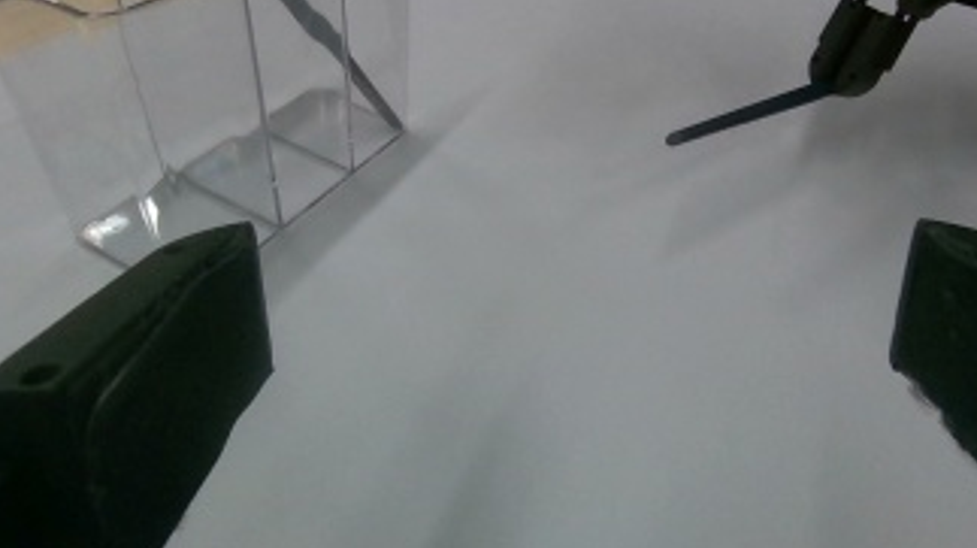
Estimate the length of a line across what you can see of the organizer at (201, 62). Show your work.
Actual size ≈ 13.3 cm
Edge pixels: (18, 114), (407, 23)
Size in pixels = √((407 - 18)² + (114 - 23)²) = 400 px
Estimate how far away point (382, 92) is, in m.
0.270
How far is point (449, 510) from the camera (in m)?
0.176
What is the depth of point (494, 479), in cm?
18.3
